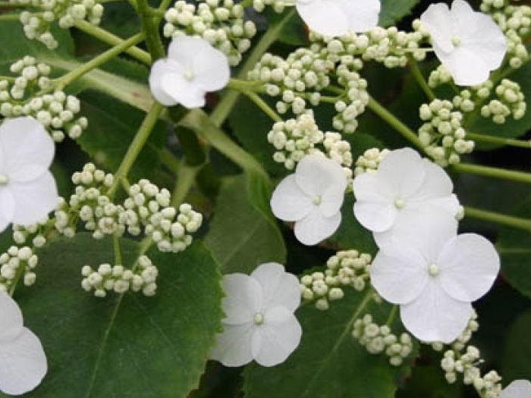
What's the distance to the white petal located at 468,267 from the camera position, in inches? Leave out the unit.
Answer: 13.8
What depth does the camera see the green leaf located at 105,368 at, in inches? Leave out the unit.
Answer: 14.2
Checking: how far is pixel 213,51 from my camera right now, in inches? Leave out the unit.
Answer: 13.6
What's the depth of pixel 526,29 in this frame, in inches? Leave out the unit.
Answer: 15.4
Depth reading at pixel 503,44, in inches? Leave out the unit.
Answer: 15.0
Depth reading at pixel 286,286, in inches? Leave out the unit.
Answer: 14.5
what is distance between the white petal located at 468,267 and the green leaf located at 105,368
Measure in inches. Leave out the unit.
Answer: 3.3
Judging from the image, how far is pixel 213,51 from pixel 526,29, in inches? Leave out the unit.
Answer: 3.5
